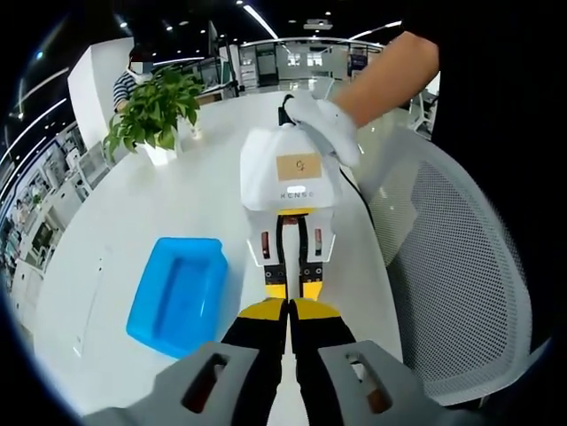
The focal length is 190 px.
measured depth of the spot at column 288, row 51 (cm): 410.1
measured depth of the spot at column 361, row 351 (cm): 4.9
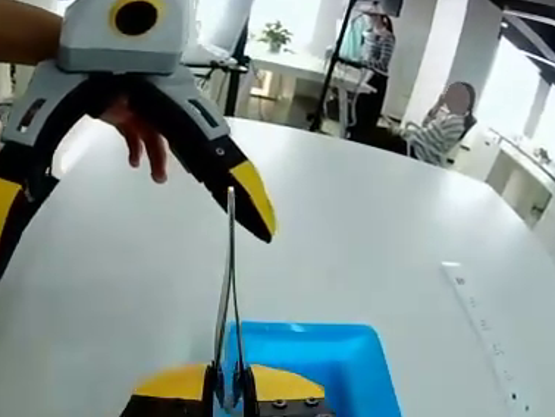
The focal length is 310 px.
measured depth of the spot at column 361, row 210 (cm): 50.1
measured depth of the spot at column 37, row 0 (cm): 229.0
